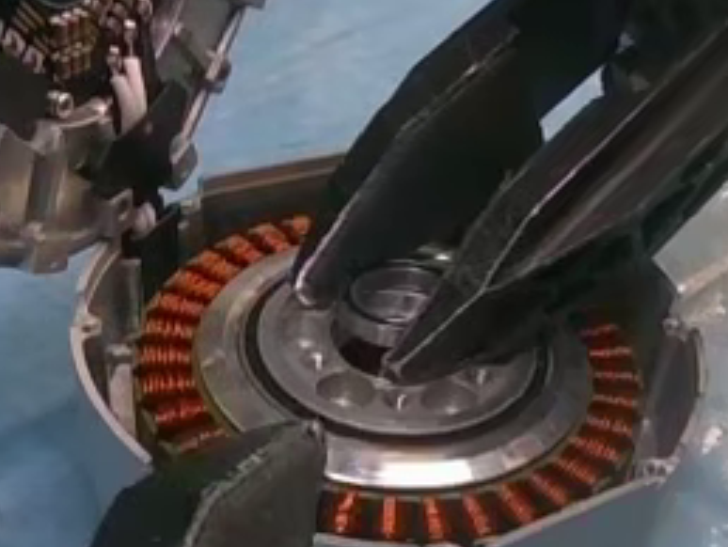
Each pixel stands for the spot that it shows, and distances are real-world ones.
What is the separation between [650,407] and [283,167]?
0.07 meters

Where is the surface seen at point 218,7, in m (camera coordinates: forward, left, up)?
(0.185, 0.022, 0.042)

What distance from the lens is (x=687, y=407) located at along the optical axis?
0.15m

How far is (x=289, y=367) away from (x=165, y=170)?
40 millimetres

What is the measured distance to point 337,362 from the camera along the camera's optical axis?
0.16 meters

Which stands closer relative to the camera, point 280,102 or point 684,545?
point 684,545

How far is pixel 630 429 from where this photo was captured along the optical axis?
0.16 metres

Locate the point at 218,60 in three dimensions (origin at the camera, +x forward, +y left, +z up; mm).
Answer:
(186, 22, 34)

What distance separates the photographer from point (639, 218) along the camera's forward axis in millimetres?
155

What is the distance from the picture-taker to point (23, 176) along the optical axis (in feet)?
0.51

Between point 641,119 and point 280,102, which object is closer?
point 641,119

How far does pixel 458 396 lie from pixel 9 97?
7.0 centimetres

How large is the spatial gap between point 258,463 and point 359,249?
83 millimetres

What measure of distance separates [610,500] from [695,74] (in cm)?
6.2

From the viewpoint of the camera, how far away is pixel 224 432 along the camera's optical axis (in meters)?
0.15

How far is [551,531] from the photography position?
0.14 m

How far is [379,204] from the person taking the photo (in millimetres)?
169

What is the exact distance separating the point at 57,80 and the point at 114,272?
3.0cm

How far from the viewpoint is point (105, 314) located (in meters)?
0.17

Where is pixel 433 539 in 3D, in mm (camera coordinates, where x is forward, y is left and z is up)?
(139, -9, -34)
